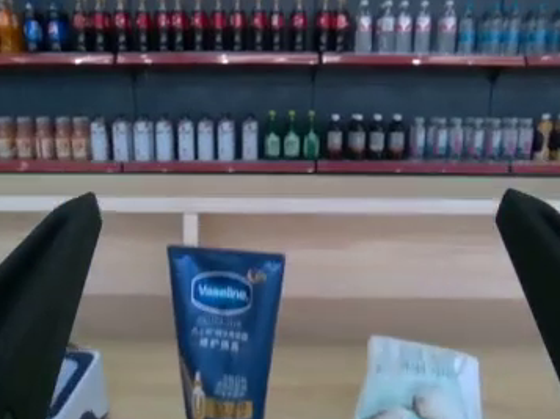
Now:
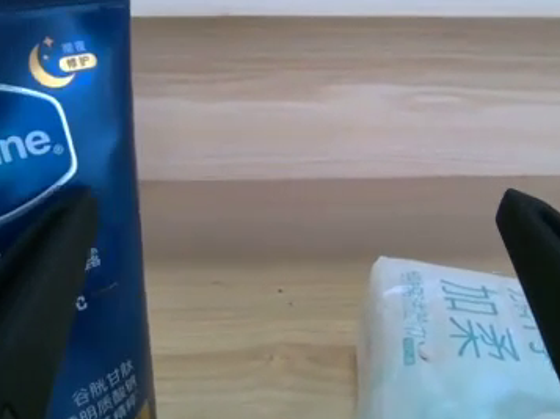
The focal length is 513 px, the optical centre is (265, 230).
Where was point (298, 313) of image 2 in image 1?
[332, 368]
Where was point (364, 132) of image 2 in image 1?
[375, 265]
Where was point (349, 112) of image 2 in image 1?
[365, 253]
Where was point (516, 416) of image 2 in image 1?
[418, 392]
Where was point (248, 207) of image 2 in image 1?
[303, 310]
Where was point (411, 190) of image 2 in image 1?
[406, 302]
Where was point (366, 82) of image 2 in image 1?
[375, 236]
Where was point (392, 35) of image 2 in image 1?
[390, 211]
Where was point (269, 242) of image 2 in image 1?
[315, 330]
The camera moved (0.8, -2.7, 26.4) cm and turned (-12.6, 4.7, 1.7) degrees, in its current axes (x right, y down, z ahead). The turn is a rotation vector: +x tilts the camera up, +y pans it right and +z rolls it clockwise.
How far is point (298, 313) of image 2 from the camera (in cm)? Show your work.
Match in image 1: (332, 368)
Lens distortion: small
With the camera's turn undone = (332, 368) rotated by (12.6, -4.7, -1.7) degrees = (290, 250)
Shift in y = 250 - 313 = -63 px
Pixels from centre = 250 - 230 = 20 px
Depth = (focal length × move down - pixels from centre × move ahead) / shift = (513 × (-2.7) - 20 × 26.4) / (-63) = (-1385.1 - 528) / (-63) = -1913.1 / (-63) = 30.4 cm
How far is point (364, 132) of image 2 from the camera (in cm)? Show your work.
Match in image 1: (375, 265)
Lens distortion: small
With the camera's turn undone = (375, 265) rotated by (12.6, -4.7, -1.7) degrees = (332, 149)
Shift in x = 332 - 364 = -32 px
Pixels from centre = 332 - 265 = 67 px
Depth = (focal length × move right - pixels from centre × move ahead) / shift = (513 × 0.8 - 67 × 26.4) / (-32) = (410.4 - 1768.8) / (-32) = -1358.4 / (-32) = 42.5 cm
